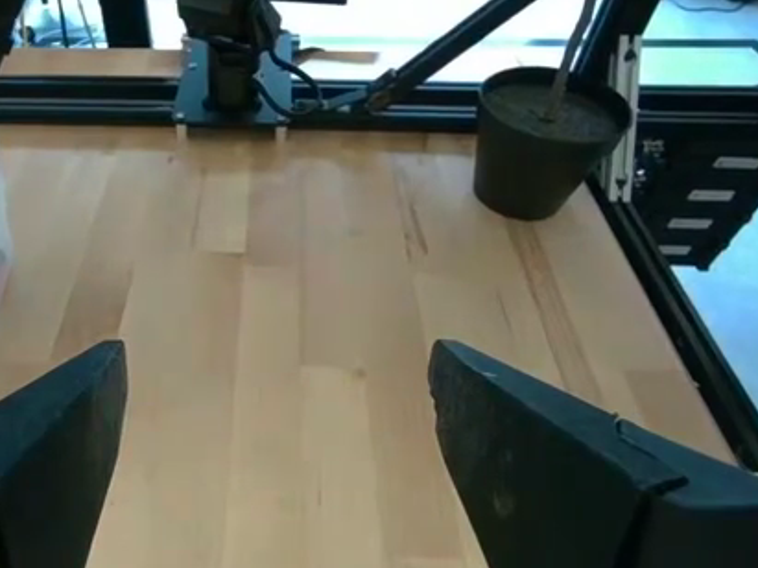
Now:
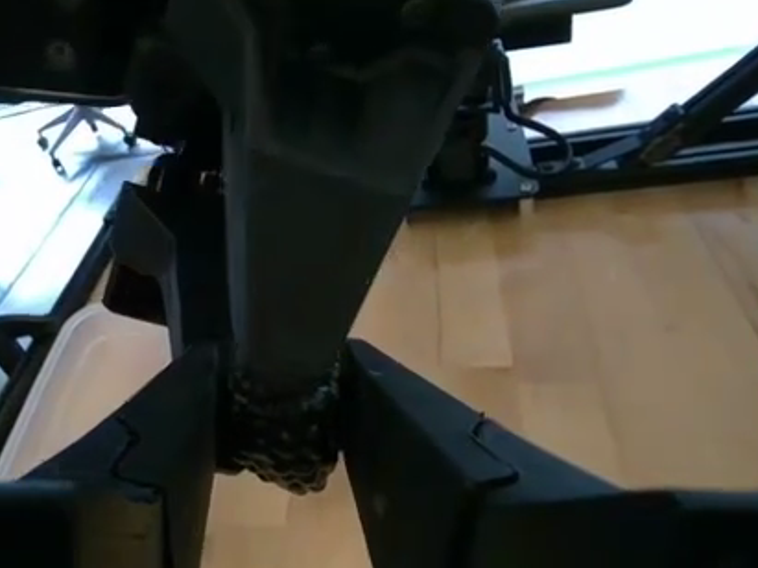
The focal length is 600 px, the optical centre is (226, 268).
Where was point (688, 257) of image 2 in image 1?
[380, 185]
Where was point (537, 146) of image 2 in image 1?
[296, 86]
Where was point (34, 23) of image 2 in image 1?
out of view
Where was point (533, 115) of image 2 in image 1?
[303, 61]
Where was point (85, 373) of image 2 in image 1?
out of view
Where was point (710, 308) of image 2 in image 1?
[383, 221]
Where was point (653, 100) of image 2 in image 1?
[390, 65]
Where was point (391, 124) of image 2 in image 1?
moved
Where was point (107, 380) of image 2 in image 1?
out of view
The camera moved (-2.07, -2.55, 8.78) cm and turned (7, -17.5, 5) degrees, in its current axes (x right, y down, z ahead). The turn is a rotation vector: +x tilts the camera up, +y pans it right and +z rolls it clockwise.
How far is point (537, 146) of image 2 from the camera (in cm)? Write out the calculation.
In image 1: (296, 86)
Lens distortion: small
Without the rotation = (296, 86) rotated by (-7, 17.5, -5) degrees = (475, 139)
Shift in x = 475 - 537 = -62 px
Pixels from centre = 475 - 226 = 249 px
Depth = (focal length * move right - pixels from centre * move ahead) / shift = (600 * (-2.07) - 249 * 8.78) / (-62) = (-1242 - 2186.22) / (-62) = -3428.22 / (-62) = 55.3 cm
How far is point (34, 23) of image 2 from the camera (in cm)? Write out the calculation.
In image 1: out of view, so can't triangulate
Depth by eye ~ 15.3 cm
